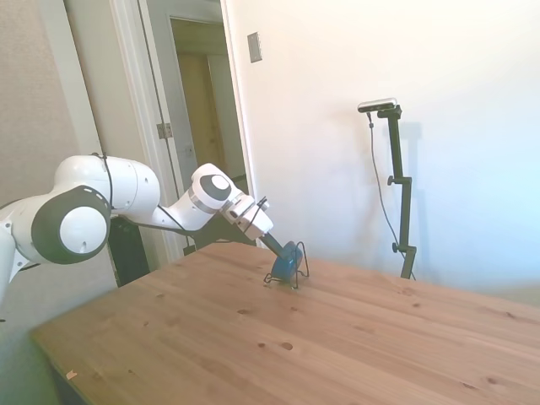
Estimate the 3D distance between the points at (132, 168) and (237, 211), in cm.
30.6
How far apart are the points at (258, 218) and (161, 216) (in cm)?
24.0
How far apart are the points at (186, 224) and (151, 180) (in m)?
0.221
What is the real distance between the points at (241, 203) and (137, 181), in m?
0.310
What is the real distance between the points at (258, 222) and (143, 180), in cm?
32.0
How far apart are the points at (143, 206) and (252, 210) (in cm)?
29.3
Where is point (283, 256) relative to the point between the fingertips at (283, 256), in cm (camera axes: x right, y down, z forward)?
-0.3, -0.4, -0.9
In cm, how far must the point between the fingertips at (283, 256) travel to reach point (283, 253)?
1.4
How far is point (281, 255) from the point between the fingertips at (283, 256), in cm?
1.4
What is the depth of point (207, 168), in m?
0.915
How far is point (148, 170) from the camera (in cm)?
66.5
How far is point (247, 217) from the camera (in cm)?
86.0
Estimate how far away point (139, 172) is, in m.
0.636
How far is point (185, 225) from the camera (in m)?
0.855
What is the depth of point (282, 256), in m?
0.945
